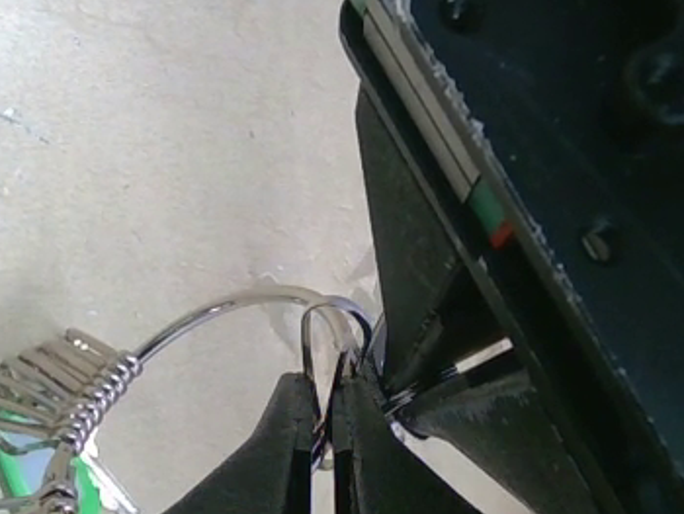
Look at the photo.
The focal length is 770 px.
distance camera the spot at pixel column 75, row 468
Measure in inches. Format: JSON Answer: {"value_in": 9}
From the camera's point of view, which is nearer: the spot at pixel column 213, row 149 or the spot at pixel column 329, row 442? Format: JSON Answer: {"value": "spot at pixel column 329, row 442"}
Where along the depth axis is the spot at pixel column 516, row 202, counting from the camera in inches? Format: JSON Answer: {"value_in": 2}
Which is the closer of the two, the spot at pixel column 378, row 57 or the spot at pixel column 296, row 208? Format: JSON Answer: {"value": "spot at pixel column 378, row 57"}
